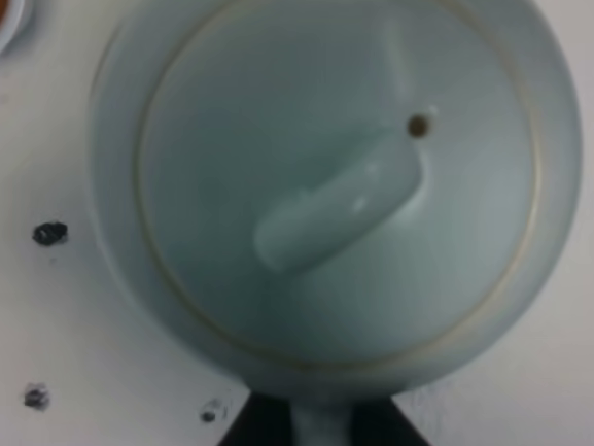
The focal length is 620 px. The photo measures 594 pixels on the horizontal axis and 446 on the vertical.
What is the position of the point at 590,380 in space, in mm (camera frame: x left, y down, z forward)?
(-111, 60, 240)

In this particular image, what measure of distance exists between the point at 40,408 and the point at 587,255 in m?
0.214

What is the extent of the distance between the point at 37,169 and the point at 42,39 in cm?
4.5

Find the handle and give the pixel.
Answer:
[321,442]

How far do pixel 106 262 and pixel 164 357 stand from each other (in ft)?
0.140

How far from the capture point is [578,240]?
22.7 cm

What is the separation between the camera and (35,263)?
0.762 feet

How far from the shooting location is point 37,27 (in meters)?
0.214

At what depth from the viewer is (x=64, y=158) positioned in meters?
0.224

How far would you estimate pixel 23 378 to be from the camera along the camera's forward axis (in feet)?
0.795

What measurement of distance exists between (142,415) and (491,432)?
0.136 meters

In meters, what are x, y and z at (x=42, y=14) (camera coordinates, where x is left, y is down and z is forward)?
(0.086, -0.070, 0.213)

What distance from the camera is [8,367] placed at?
24.1 centimetres

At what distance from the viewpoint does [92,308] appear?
0.236 meters

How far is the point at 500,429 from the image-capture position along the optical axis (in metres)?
0.246
